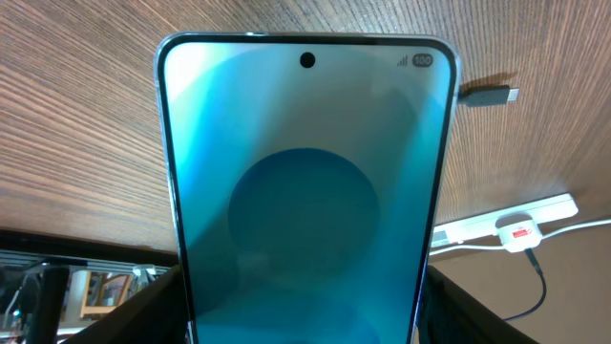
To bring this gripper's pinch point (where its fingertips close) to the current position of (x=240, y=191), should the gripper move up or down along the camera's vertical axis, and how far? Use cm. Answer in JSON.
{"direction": "up", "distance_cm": 2.9}

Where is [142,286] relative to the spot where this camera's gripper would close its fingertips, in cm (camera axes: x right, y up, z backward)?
(-22.3, -12.2, -32.5)

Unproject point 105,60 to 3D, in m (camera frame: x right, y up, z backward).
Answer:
(-0.093, 0.052, -0.142)

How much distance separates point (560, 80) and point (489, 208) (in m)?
0.287

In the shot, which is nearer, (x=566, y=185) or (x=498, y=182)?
(x=498, y=182)

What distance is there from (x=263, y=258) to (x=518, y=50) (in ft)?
0.591

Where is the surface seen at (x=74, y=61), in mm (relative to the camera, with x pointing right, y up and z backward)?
(-106, 51, -140)

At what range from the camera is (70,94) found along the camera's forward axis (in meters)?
0.156

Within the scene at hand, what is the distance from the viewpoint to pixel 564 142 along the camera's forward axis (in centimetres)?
28.3

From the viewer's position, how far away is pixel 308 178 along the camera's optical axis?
3.01 inches

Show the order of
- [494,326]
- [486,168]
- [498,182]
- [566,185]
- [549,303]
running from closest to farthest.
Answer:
[494,326] → [486,168] → [498,182] → [566,185] → [549,303]

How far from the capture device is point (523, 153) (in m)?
0.292

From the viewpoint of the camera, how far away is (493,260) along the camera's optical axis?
0.801 m

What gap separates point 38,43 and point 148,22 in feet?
0.159

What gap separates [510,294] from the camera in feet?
2.475

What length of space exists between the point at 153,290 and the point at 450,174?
30.2cm

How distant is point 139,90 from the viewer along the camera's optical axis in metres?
0.160

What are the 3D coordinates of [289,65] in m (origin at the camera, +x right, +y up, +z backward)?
(-0.003, 0.023, -0.066)

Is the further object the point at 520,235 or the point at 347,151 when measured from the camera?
the point at 520,235

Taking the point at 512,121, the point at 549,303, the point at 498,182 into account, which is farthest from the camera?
the point at 549,303

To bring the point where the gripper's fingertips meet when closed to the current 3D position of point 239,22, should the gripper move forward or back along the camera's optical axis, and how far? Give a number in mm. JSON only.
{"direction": "forward", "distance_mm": 39}

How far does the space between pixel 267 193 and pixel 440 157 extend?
4.3cm

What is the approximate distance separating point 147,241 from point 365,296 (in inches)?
14.21

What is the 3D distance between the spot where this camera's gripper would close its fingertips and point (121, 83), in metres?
0.135

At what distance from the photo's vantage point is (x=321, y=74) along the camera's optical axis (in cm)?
6.7

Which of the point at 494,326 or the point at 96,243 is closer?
the point at 494,326

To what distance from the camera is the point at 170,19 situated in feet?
0.421
